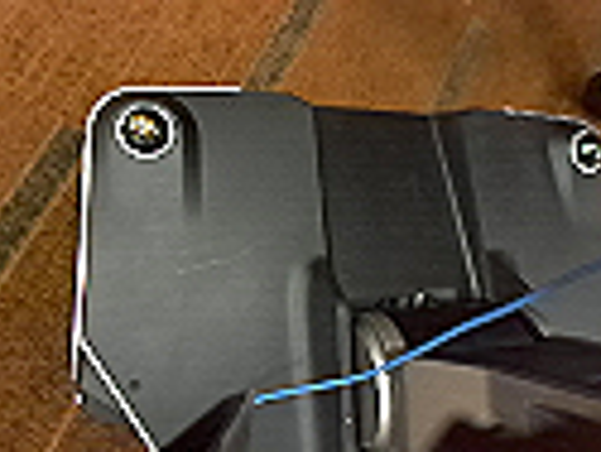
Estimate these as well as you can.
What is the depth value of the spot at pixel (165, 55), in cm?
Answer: The camera is 74.0 cm from the spot at pixel (165, 55).
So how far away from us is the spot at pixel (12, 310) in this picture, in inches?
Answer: Its depth is about 25.7 in.
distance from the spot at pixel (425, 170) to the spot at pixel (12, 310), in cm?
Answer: approx 61.7 cm
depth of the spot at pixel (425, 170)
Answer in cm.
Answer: It's roughly 53.3 cm from the lens.
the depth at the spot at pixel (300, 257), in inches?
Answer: I'd estimate 16.7 in.
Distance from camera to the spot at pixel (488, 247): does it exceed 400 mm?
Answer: Yes.
